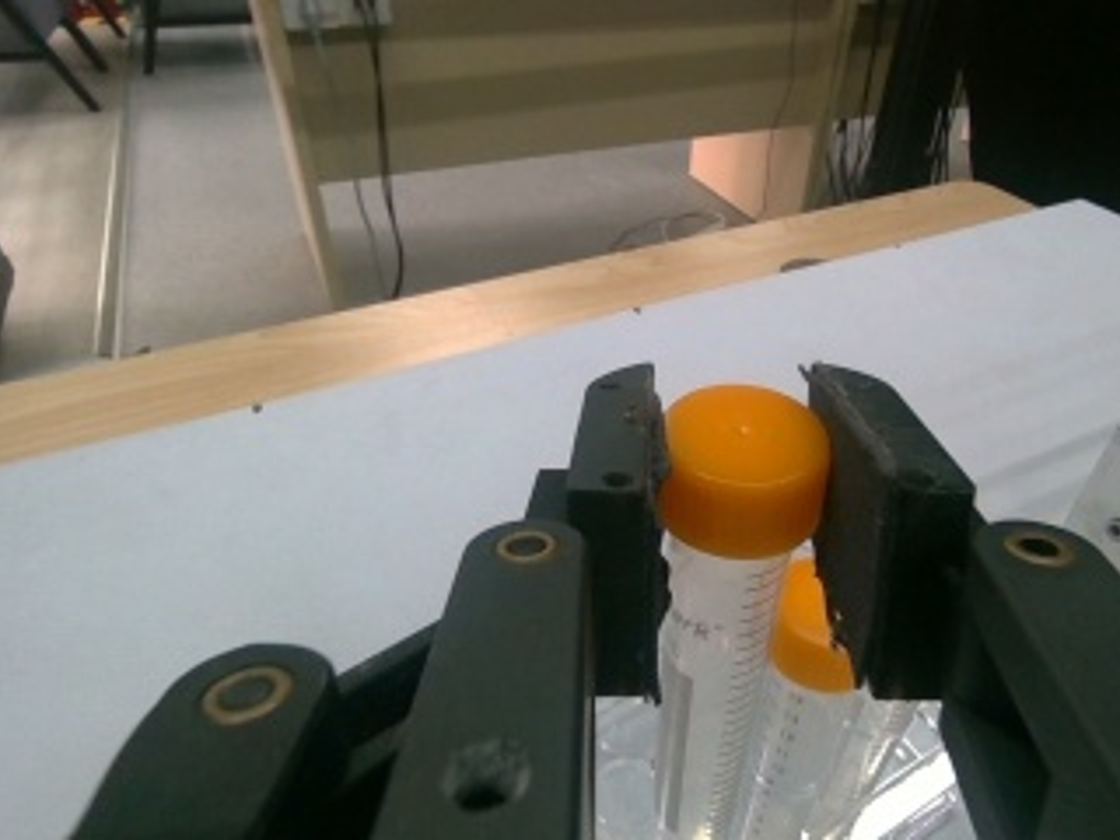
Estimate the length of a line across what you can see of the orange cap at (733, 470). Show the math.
Real size ~ 1.9 cm
Edge pixels: (672, 466), (822, 478)
Size in the image = sqrt((822 - 672)**2 + (478 - 466)**2) = 150 px
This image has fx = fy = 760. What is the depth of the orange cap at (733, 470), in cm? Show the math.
Distance = focal length * real size / size in the image = 760 * 1.9 / 150 = 9.6 cm
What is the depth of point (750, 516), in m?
0.092
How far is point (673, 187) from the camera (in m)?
2.309
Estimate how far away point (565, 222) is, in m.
2.087
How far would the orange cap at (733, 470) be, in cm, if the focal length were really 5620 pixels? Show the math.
Distance = focal length * real size / size in the image = 5620 * 1.9 / 150 = 71.2 cm
